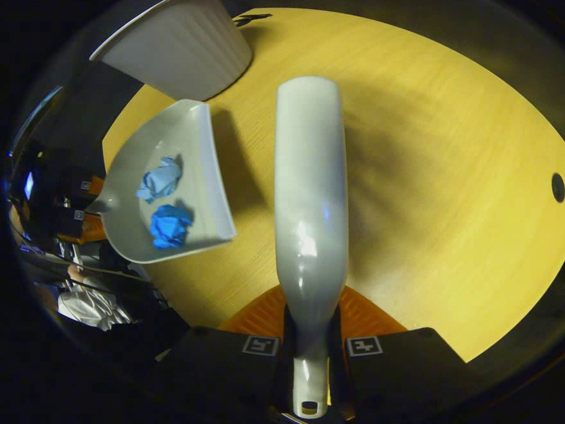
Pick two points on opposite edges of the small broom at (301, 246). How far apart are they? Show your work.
True span ≈ 3.6 cm
Opposite edges: (275, 247), (348, 245)
Span in the image = √((348 - 275)² + (247 - 245)²) = 73 px
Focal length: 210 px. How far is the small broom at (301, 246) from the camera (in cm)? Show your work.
Depth = focal length × true span / span in the image = 210 × 3.6 / 73 = 10.4 cm
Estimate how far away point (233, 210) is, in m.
0.19
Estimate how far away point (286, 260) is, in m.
0.10
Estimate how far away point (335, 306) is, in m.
0.10
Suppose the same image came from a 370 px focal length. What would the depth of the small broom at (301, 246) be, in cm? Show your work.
Depth = focal length × true span / span in the image = 370 × 3.6 / 73 = 18.2 cm
